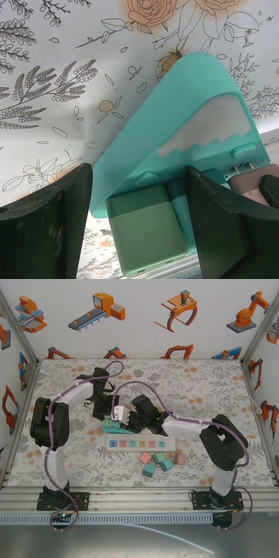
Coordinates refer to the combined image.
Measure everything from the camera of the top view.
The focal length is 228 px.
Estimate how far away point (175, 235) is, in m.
0.131
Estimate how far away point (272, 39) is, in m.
0.148
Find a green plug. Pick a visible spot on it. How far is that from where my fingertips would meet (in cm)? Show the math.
Where the fingertips would meet: pixel (136, 168), depth: about 14.9 cm
Green plug: pixel (143, 232), depth: about 13.3 cm
Forward = object depth - fingertip depth = 13.3 - 14.9 = -1.6 cm
Right of the fingertips: about 0.4 cm
Down from the fingertips: about 3.5 cm
Straight-line distance = sqrt(forward^2 + right^2 + down^2) = sqrt((-1.6)^2 + 0.4^2 + 3.5^2) = 3.9 cm
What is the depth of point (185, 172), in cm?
14.4
